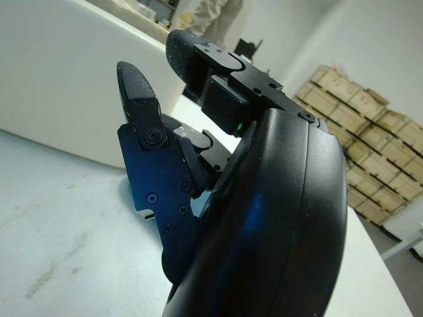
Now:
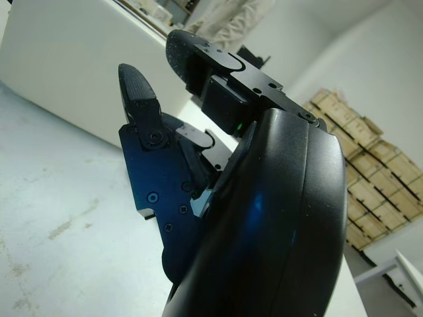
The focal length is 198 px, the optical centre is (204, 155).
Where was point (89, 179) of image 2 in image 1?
[73, 209]
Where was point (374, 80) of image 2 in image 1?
[373, 49]
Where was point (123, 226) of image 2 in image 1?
[120, 263]
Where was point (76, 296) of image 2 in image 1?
out of view
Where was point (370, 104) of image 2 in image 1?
[372, 74]
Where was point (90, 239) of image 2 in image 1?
[79, 288]
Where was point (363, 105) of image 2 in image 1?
[365, 76]
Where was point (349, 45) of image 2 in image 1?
[343, 16]
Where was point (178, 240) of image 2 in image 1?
on the gripper
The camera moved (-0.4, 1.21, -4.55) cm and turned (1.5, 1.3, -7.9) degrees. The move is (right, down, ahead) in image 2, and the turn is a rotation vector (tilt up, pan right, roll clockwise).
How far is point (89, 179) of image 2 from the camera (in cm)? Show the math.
Match in image 1: (73, 209)
Lens distortion: small
Without the rotation = (73, 209) rotated by (-1.5, -1.3, 7.9) degrees = (59, 196)
Parallax in x = 59 − 89 = -30 px
Pixels from centre = 59 − 204 = -145 px
Depth = (focal length × move right − pixels from centre × move ahead) ÷ parallax = (198 × (-0.4) − (-145) × (-4.55)) ÷ (-30) = (-79.2 − 659.75) ÷ (-30) = -738.95 ÷ (-30) = 24.6 cm
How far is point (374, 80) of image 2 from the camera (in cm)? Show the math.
Match in image 1: (373, 49)
Lens distortion: small
Without the rotation = (373, 49) rotated by (-1.5, -1.3, 7.9) degrees = (376, 81)
Parallax in x = 376 − 374 = 2 px, too small to triangulate
Depth ≈ 263.0 cm
